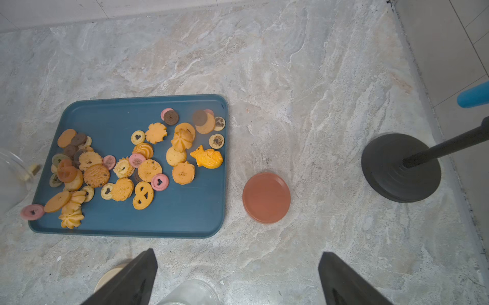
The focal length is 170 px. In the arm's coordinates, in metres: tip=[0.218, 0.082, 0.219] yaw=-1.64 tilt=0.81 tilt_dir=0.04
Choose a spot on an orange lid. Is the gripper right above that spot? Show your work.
Orange lid: pixel (265, 192)
Where the gripper would land: (251, 237)
Gap right in the picture ≈ 0.027 m
Gap up in the picture ≈ 0.070 m
Picture right, in the arm's axes = (cos(yaw), sin(yaw)) = (cos(-1.64), sin(-1.64)) = (-0.069, -0.998)
Picture up, in the arm's axes = (-sin(yaw), cos(yaw)) = (0.998, -0.069)
Move = gap right · picture right + gap up · picture up = 0.027 · (-0.069, -0.998) + 0.070 · (0.998, -0.069) = (0.068, -0.032) m
Target = tip + move = (0.218, 0.082) + (0.068, -0.032) = (0.286, 0.050) m
Length of the move = √(0.068² + (-0.032)²) = 0.075 m
Lined up (within 0.02 m)? 0.075 ≥ 0.02, so no
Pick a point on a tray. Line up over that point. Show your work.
Tray: pixel (184, 213)
Where the gripper would land: (251, 237)
Gap right in the picture ≈ -0.122 m
Gap up in the picture ≈ 0.039 m
Picture right, in the arm's axes = (cos(yaw), sin(yaw)) = (cos(-1.64), sin(-1.64)) = (-0.069, -0.998)
Picture up, in the arm's axes = (-sin(yaw), cos(yaw)) = (0.998, -0.069)
Move = gap right · picture right + gap up · picture up = -0.122 · (-0.069, -0.998) + 0.039 · (0.998, -0.069) = (0.047, 0.119) m
Target = tip + move = (0.218, 0.082) + (0.047, 0.119) = (0.265, 0.201) m
Length of the move = √(0.047² + 0.119²) = 0.128 m
Lined up to begin with (within 0.02 m)? 0.128 ≥ 0.02, so no
